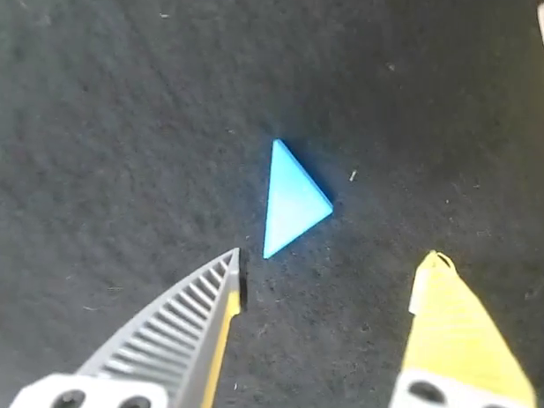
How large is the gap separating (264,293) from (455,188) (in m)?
0.085

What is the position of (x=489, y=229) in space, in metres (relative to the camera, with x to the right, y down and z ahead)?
(0.080, 0.009, 0.149)

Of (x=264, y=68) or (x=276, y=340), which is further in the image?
(x=276, y=340)

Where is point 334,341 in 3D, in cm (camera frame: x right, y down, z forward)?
(2.6, 5.8, 17.1)

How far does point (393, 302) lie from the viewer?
0.534 ft

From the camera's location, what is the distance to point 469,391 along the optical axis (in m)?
0.072

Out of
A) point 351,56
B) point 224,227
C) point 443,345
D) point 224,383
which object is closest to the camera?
point 443,345

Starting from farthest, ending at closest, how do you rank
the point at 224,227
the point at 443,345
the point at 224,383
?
the point at 224,383
the point at 224,227
the point at 443,345

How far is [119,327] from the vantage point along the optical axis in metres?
0.186

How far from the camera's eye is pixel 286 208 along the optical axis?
15.5 centimetres

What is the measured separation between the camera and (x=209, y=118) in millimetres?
152

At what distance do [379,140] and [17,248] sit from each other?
165 mm

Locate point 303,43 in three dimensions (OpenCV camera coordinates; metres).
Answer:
(0.011, -0.056, 0.140)

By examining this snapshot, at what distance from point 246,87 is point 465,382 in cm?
11.3

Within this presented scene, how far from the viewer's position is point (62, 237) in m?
0.176

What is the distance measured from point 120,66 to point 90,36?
15 millimetres

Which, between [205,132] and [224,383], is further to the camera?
[224,383]

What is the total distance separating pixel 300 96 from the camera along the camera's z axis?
145 mm

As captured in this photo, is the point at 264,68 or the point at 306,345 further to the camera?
the point at 306,345

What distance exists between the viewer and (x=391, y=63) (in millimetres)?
138

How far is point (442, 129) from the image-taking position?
142 mm

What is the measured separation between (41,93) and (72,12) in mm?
34

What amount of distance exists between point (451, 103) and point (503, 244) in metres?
0.056
